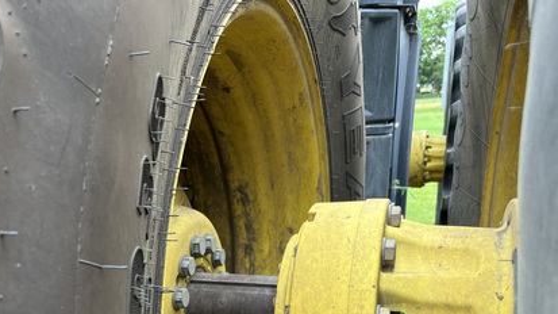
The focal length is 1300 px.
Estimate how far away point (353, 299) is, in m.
2.024
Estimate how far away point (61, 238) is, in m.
1.633
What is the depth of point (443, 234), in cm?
206.3
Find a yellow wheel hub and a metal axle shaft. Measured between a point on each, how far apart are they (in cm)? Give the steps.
Yellow wheel hub: at (174, 301), depth ~ 220.1 cm
Metal axle shaft: at (231, 306), depth ~ 220.6 cm
Difference in the image plane ~ 9.6 cm
Depth difference = 220.6 - 220.1 = 0.5 cm
Total distance = sqrt(difference in the image plane**2 + depth difference**2) = sqrt(9.6**2 + 0.5**2) = 9.6 cm
